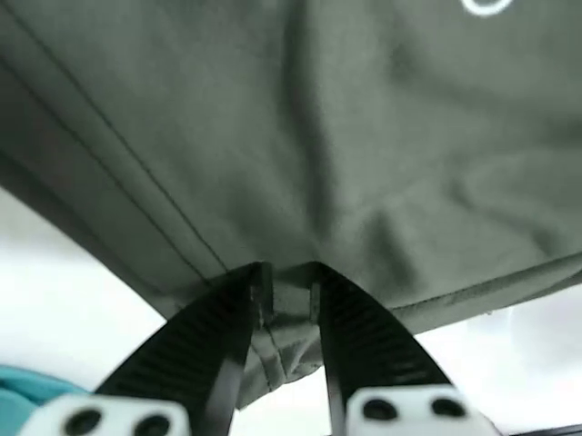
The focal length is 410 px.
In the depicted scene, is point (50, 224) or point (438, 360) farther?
point (438, 360)

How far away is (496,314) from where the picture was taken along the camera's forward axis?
163mm

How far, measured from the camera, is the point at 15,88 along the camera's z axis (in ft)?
0.293

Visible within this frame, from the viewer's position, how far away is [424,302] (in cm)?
14.6

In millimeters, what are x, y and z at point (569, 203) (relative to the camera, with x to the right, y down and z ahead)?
(87, -5, 129)

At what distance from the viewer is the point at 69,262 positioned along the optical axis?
4.64 inches

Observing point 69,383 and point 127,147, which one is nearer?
point 127,147

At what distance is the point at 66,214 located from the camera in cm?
10.8

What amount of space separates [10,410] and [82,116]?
0.118 metres

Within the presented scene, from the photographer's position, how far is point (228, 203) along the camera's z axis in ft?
0.374

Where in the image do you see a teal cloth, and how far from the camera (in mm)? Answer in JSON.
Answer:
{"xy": [23, 395], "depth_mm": 147}

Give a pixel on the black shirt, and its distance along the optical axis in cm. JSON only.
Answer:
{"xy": [364, 136], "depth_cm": 11.0}

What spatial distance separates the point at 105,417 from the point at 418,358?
0.203ft

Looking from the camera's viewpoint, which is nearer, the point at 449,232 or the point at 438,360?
the point at 449,232

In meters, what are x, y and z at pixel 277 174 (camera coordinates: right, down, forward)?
(-0.004, -0.012, 0.111)

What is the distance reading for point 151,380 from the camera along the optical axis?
84mm

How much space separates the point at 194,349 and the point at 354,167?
6.2 cm

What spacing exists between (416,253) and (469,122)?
0.138 feet

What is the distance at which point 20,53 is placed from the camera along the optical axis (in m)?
0.086
